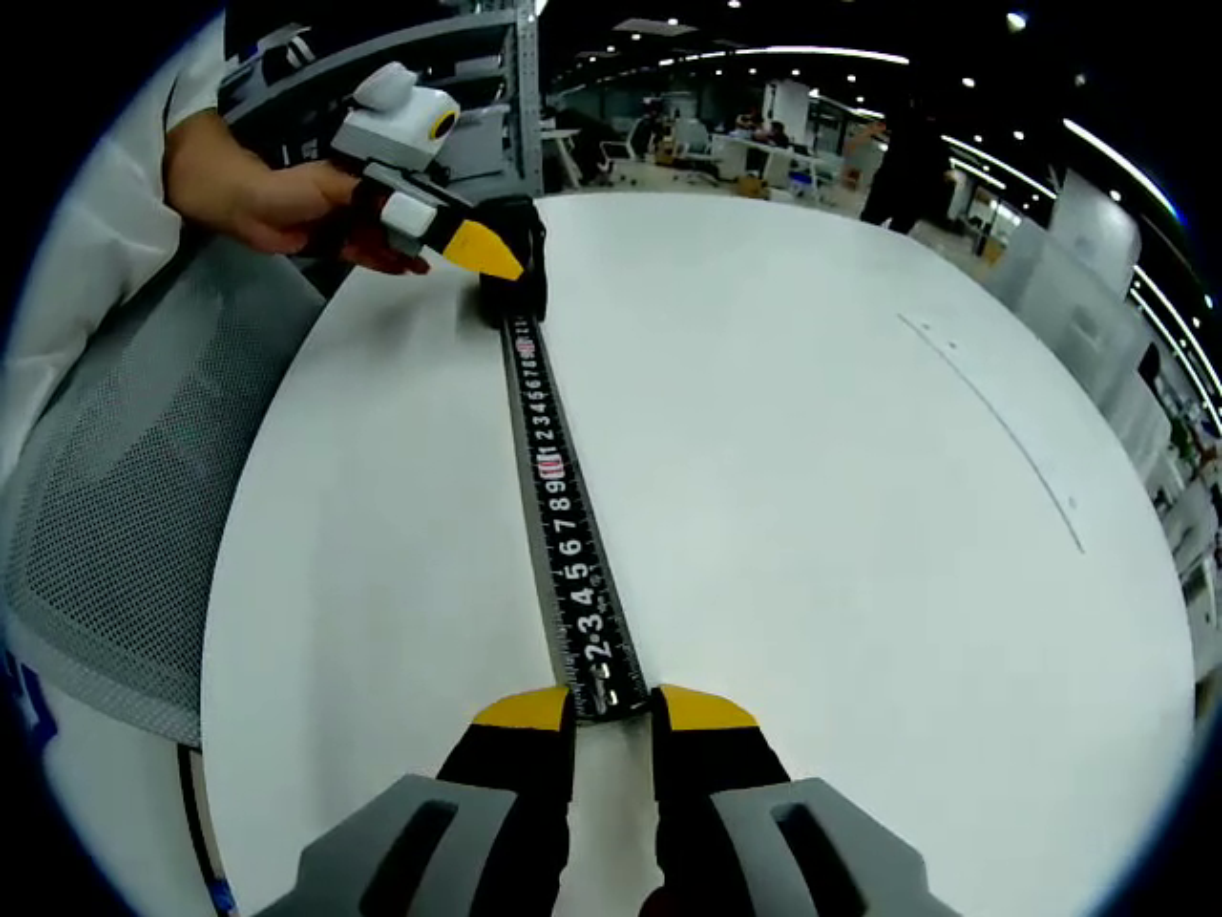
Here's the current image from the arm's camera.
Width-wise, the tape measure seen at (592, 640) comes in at 0.026 m.
